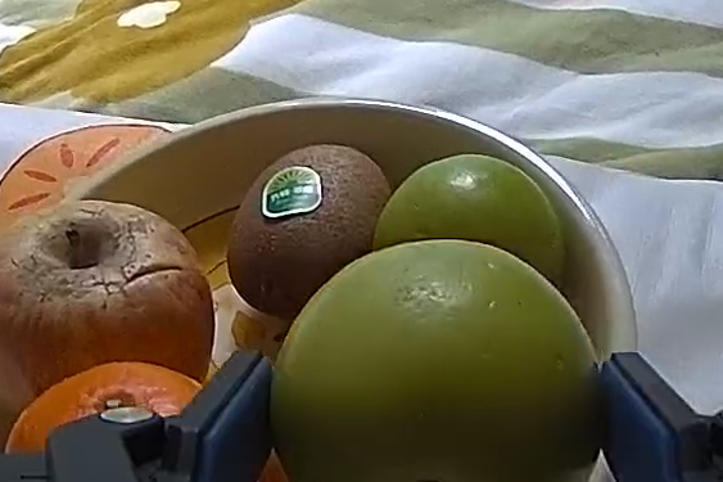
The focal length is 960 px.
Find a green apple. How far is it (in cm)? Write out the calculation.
Position in the image: (433, 383)
Opposite edges: (272, 402), (599, 402)
Span in pixels = 599 - 272 = 327 px
True span ≈ 4.5 cm
Distance = focal length · true span / span in pixels = 960 · 4.5 / 327 = 13.2 cm
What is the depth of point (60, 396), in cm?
20.2
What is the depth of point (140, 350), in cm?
23.3
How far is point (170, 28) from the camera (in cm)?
76.0
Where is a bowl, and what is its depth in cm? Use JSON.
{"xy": [191, 174], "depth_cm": 32.7}
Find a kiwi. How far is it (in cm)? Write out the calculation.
Position in the image: (304, 220)
Opposite edges: (233, 283), (373, 161)
Span in pixels = √((373 - 233)² + (283 - 161)²) = 186 px
True span ≈ 5.7 cm
Distance = focal length · true span / span in pixels = 960 · 5.7 / 186 = 29.4 cm
